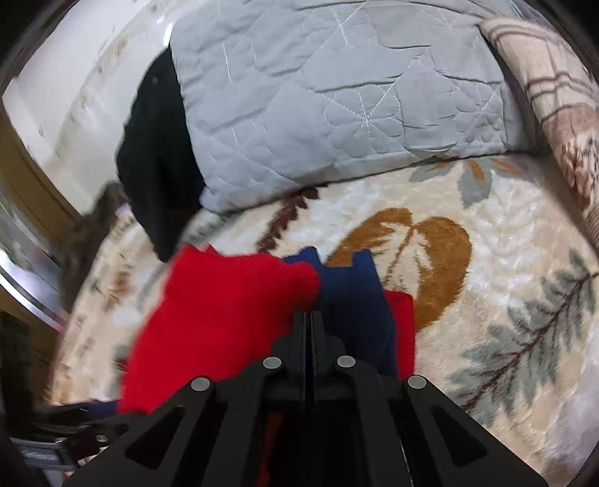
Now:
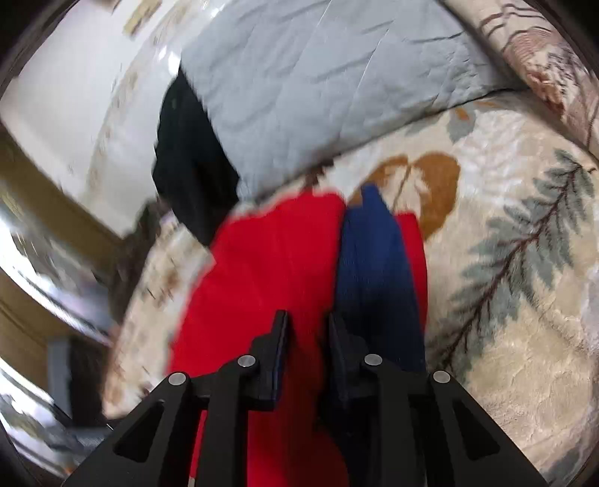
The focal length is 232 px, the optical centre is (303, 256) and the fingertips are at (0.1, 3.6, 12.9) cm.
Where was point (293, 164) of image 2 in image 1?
[271, 187]
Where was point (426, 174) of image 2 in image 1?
[432, 245]
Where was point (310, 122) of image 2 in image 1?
[303, 142]
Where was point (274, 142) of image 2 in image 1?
[253, 158]
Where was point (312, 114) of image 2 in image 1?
[308, 133]
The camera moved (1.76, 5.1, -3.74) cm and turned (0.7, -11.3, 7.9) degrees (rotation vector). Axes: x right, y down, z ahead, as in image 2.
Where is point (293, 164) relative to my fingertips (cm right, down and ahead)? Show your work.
Same point in image 1: (271, 187)
Lens distortion: too large to triangulate
Depth ≈ 29.4 cm
Right of the camera ≈ -1.4 cm
Down from the camera ≈ -12.4 cm
From the fingertips = (right, down, depth) − fingertips = (-1.4, -12.4, 29.4) − (0.1, 3.6, 12.9) = (-1.5, -16.0, 16.5) cm
Would the fingertips close on that exact spot? no
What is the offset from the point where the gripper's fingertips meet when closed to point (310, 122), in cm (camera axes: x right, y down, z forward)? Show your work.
Same point in image 1: (303, 142)
Lens distortion: too large to triangulate
Depth ≈ 25.1 cm
Right of the camera ≈ 0.9 cm
Down from the camera ≈ -16.6 cm
From the fingertips = (right, down, depth) − fingertips = (0.9, -16.6, 25.1) − (0.1, 3.6, 12.9) = (0.8, -20.2, 12.2) cm
Would the fingertips close on that exact spot? no
